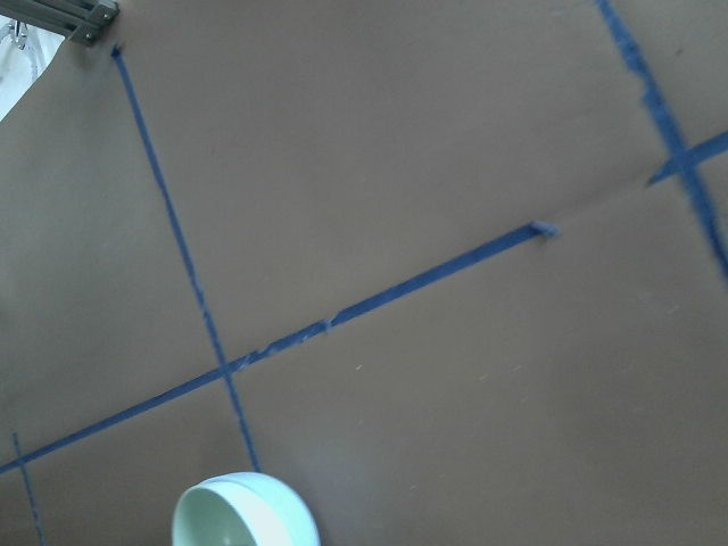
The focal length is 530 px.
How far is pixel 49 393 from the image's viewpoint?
630 mm

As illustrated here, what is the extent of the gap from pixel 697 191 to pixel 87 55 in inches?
23.05

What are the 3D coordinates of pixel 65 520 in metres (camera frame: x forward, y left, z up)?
(0.626, 0.359, -0.298)

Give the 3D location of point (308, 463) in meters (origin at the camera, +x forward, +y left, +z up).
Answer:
(0.446, 0.048, -0.163)

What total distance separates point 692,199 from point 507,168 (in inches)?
4.28

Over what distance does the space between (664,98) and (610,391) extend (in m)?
0.179

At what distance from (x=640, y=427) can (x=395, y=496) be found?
0.186 metres

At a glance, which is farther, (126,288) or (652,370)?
(126,288)

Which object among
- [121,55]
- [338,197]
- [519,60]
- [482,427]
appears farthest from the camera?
[121,55]

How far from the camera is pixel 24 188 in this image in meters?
0.634

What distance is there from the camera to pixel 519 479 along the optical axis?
358 millimetres

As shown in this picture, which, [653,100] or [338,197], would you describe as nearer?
[653,100]

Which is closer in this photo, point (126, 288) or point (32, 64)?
point (126, 288)

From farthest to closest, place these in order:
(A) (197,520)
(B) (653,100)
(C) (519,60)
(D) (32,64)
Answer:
(D) (32,64), (A) (197,520), (C) (519,60), (B) (653,100)

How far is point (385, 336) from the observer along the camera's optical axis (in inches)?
15.90

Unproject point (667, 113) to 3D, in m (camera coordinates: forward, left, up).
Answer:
(0.305, -0.175, 0.092)

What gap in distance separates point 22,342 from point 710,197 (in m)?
0.730

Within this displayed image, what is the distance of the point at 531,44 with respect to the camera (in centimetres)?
34.0

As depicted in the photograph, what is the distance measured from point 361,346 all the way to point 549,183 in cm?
18.5

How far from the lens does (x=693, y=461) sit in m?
0.308

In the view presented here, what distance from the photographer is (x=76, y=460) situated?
1.998 ft

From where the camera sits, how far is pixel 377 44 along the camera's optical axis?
1.295 ft

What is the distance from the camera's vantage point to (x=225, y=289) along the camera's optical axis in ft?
1.580
